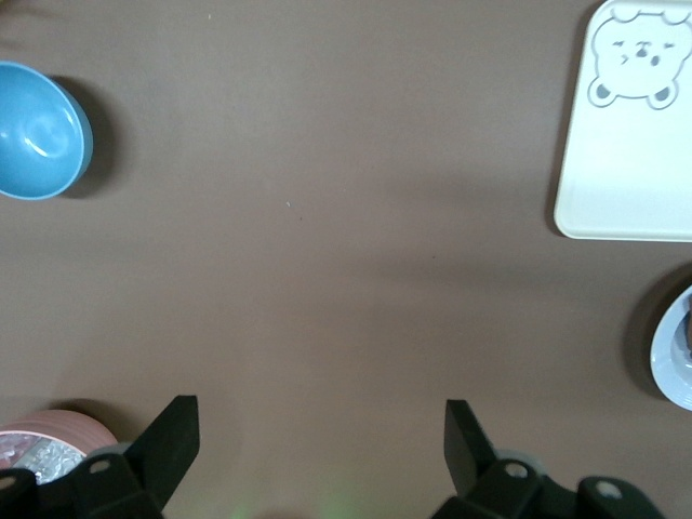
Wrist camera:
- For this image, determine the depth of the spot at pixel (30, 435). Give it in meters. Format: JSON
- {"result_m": 0.538}
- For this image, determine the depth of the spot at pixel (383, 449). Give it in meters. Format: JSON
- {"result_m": 0.614}
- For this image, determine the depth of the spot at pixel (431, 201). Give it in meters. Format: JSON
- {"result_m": 0.512}
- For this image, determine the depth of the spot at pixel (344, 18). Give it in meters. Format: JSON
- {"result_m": 0.453}
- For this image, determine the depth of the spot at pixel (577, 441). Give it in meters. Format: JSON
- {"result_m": 0.620}
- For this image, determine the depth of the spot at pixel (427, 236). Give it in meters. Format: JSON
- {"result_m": 0.524}
